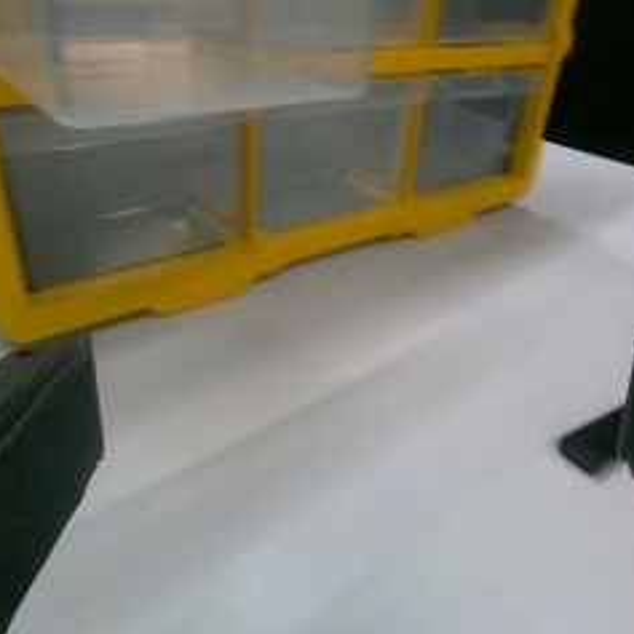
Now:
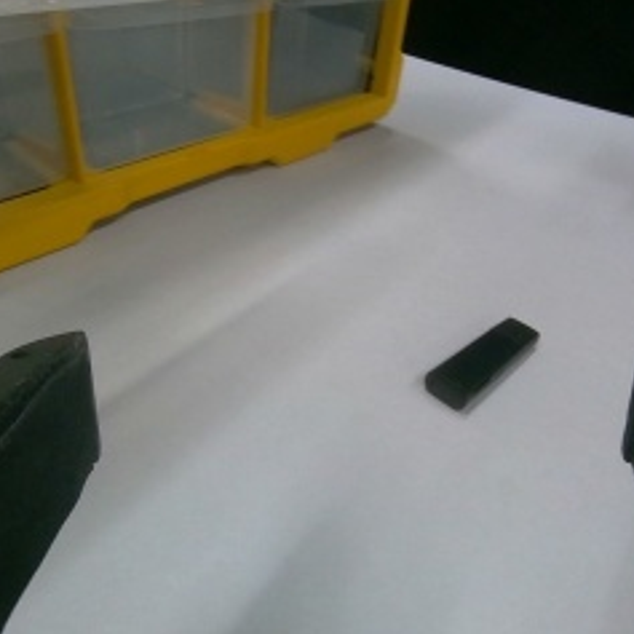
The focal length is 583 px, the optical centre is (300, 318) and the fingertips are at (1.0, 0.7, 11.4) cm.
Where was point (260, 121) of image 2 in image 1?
[405, 197]
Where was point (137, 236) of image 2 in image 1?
[293, 292]
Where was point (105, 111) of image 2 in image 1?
[269, 183]
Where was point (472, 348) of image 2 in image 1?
[609, 419]
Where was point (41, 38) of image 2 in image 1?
[237, 125]
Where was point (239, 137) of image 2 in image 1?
[385, 210]
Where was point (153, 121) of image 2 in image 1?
[307, 194]
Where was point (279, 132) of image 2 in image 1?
[421, 208]
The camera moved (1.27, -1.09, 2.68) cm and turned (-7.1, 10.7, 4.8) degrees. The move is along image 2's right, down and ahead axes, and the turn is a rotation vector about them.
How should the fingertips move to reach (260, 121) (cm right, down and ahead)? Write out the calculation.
Match in image 1: (405, 197)
Lens distortion: small
Without the rotation = (405, 197) rotated by (7.1, -10.7, -4.8) degrees = (283, 117)
Shift in x = 283 - 260 = 23 px
Pixels from centre = 283 - 300 = -17 px
Depth = (focal length · move right - pixels from centre · move ahead) / shift = (583 · 1.27 - (-17) · 2.68) / 23 = (740.41 - (-45.56)) / 23 = 785.97 / 23 = 34.2 cm
Right of the camera = (x - centre x) · depth / focal length = (260 - 300) · 34.2 / 583 = -2.3 cm
Down from the camera = (y - centre y) · depth / focal length = (121 - 318) · 34.2 / 583 = -11.6 cm
Offset = (right, down, depth) - fingertips = (-2.3, -11.6, 34.2) - (1.0, 0.7, 11.4) = (-3.3, -12.3, 22.8) cm
Between the fingers? no
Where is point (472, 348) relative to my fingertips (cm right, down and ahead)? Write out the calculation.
Match in image 1: (609, 419)
Lens distortion: small
Without the rotation = (609, 419) rotated by (7.1, -10.7, -4.8) degrees = (482, 321)
Shift in y = 321 - 348 = -27 px
Pixels from centre = 321 - 318 = 3 px
Depth = (focal length · move down - pixels from centre · move ahead) / shift = (583 · (-1.09) - 3 · 2.68) / (-27) = (-635.47 - 8.04) / (-27) = -643.51 / (-27) = 23.8 cm
Right of the camera = (x - centre x) · depth / focal length = (472 - 300) · 23.8 / 583 = 7.0 cm
Down from the camera = (y - centre y) · depth / focal length = (348 - 318) · 23.8 / 583 = 1.2 cm
Offset = (right, down, depth) - fingertips = (7.0, 1.2, 23.8) - (1.0, 0.7, 11.4) = (6.0, 0.5, 12.4) cm
Between the fingers? no
